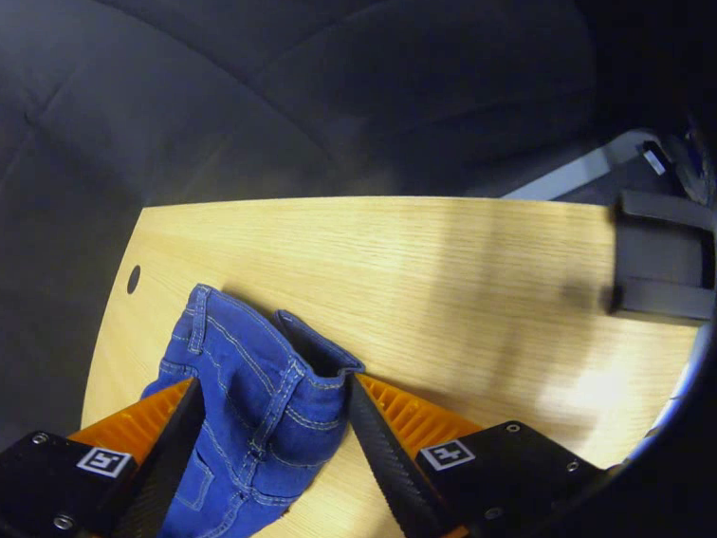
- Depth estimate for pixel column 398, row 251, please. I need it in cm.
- ~20.3 cm.
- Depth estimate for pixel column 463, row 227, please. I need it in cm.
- ~18.4 cm.
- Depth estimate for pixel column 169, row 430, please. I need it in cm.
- ~8.2 cm.
